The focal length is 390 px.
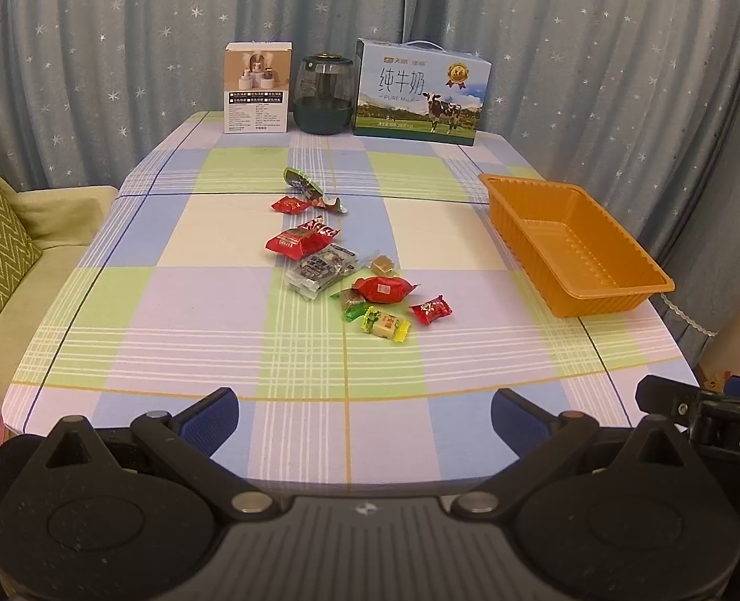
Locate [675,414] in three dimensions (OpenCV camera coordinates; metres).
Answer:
(0.146, 0.055, 0.136)

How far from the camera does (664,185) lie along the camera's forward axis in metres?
1.043

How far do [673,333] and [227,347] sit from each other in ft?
5.147

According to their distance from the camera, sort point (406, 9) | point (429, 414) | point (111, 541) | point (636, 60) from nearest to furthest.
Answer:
point (111, 541) < point (429, 414) < point (406, 9) < point (636, 60)

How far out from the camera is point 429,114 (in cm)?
75.4

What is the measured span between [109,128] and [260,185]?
710 millimetres

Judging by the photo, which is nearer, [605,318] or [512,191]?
[605,318]

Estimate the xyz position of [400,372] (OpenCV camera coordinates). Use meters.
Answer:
(0.028, 0.066, 0.352)

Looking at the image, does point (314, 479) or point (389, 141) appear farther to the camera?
point (389, 141)

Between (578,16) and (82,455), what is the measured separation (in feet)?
4.031

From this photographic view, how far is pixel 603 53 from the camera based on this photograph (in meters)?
0.838

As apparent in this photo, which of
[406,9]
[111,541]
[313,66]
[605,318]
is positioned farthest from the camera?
[406,9]

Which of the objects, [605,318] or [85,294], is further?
[605,318]

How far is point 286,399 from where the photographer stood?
1.037ft

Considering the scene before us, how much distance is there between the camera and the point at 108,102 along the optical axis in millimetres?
781

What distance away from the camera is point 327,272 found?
1.344ft

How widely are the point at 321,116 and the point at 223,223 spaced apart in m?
0.374

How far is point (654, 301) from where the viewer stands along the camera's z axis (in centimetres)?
124.4

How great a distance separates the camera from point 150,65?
757mm

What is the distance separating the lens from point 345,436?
29.9 centimetres

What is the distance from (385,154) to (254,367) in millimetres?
525

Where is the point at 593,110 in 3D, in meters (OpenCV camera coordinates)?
(0.732, -0.617, 0.995)

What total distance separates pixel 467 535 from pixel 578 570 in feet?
0.063
